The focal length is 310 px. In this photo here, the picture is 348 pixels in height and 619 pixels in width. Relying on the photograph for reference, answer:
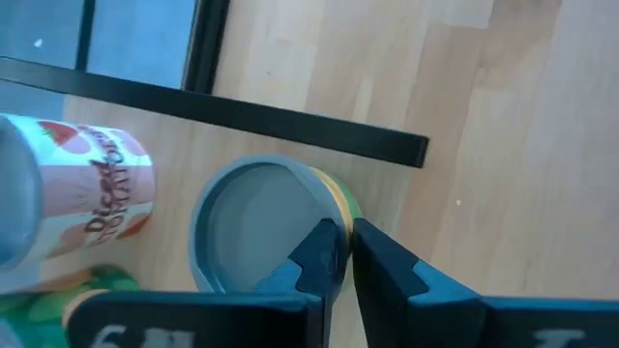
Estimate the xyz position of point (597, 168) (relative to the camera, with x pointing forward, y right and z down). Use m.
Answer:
(0.239, 0.220, -0.007)

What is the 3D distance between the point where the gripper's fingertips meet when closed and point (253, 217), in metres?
0.035

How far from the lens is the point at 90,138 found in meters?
0.138

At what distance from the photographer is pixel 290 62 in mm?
301

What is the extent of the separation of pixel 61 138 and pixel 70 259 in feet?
0.315

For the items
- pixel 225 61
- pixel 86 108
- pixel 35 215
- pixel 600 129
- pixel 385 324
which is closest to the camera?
pixel 385 324

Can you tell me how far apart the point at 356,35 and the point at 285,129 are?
0.684 ft

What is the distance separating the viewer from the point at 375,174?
137 millimetres

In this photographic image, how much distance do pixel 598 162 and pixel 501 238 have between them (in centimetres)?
9.1

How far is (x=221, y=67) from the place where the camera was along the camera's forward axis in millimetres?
319

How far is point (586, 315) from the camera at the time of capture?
3.5 centimetres

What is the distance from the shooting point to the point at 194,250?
124 millimetres

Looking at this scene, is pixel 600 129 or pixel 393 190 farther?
pixel 600 129

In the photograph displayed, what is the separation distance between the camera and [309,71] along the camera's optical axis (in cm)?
29.7

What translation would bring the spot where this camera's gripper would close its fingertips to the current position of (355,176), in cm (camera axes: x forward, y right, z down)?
(2.9, 0.9, -2.0)

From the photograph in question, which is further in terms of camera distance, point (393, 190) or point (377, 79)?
point (377, 79)

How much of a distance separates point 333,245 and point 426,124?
21.9cm

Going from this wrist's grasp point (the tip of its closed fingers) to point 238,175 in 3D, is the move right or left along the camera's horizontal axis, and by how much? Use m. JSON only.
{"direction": "left", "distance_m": 0.039}

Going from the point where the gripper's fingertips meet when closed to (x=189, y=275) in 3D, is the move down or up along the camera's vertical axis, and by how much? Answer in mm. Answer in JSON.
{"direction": "down", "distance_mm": 32}

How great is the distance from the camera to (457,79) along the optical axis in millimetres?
263

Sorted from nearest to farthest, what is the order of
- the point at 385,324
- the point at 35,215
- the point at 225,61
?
the point at 385,324 → the point at 35,215 → the point at 225,61

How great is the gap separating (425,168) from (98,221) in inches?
9.33

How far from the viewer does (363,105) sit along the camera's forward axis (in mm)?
285

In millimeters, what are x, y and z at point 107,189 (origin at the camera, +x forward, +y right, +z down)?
(141, -93, 6)

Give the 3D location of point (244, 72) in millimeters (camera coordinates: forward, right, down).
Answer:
(313, -68, -106)

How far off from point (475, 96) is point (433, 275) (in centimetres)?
24.1

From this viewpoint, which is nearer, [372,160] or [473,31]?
[372,160]
